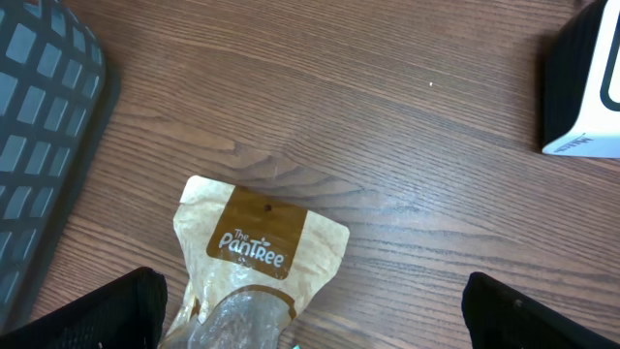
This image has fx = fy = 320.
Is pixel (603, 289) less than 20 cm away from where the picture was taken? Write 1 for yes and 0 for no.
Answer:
0
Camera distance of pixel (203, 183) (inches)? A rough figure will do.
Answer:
About 11 in.
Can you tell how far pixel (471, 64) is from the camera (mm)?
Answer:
About 308 mm.
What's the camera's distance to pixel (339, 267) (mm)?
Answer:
About 291 mm.
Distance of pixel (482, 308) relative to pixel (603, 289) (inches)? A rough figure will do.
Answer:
About 12 in.
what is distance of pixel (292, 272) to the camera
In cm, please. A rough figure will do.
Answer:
About 25 cm.
